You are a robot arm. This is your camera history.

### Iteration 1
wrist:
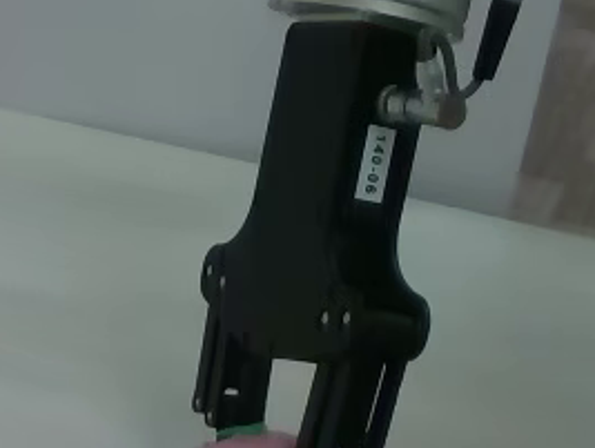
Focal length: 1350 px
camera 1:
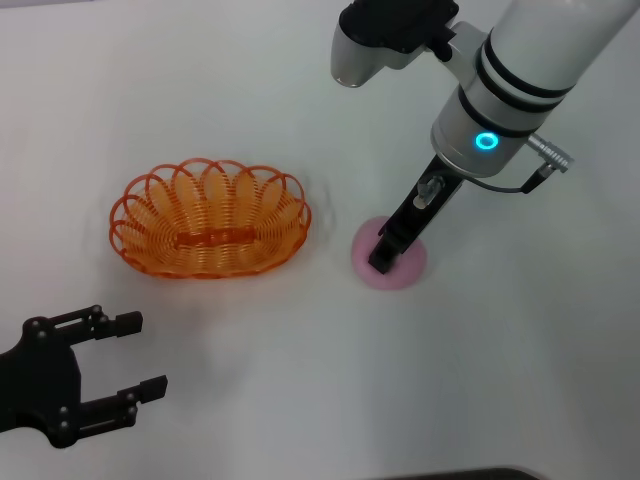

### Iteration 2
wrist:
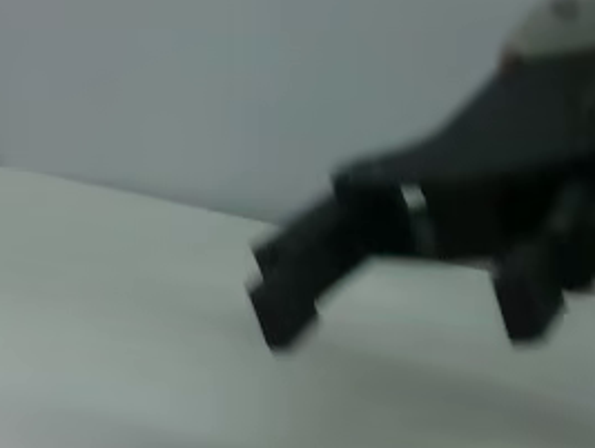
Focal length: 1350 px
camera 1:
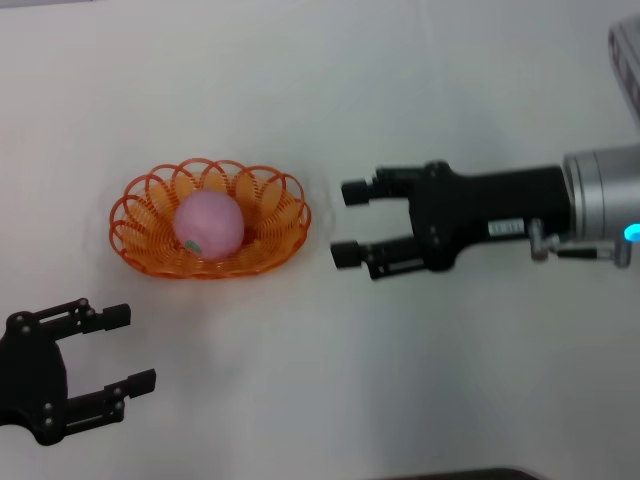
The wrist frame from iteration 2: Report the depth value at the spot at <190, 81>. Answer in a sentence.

The z-distance from the camera to the spot at <190, 81> is 37.4in.

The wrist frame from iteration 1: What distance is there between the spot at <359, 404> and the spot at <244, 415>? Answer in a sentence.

The real-world distance between the spot at <359, 404> and the spot at <244, 415> is approximately 2.1in.

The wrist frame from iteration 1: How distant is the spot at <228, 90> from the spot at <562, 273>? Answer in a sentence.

A straight line from the spot at <562, 273> to the spot at <228, 90> would be 10.7in long.

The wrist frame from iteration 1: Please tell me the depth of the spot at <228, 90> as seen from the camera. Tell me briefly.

The camera is separated from the spot at <228, 90> by 37.0in.

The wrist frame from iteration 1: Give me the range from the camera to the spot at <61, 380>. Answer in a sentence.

The z-distance from the camera to the spot at <61, 380> is 21.9in.

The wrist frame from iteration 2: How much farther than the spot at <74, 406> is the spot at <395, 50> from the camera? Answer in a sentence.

Relative to the camera, the spot at <395, 50> is deeper than the spot at <74, 406> by 12.5in.

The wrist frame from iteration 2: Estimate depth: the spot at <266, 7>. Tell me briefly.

The spot at <266, 7> sits 36.5in from the camera.

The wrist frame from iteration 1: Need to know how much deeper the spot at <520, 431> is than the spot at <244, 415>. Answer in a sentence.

The distance from the camera to the spot at <520, 431> minus the distance to the spot at <244, 415> comes out to 6.5in.

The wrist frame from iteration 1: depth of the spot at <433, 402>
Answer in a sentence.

The image puts the spot at <433, 402> at a depth of 23.5in.

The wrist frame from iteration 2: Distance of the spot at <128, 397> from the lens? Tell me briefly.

The camera is separated from the spot at <128, 397> by 24.3in.

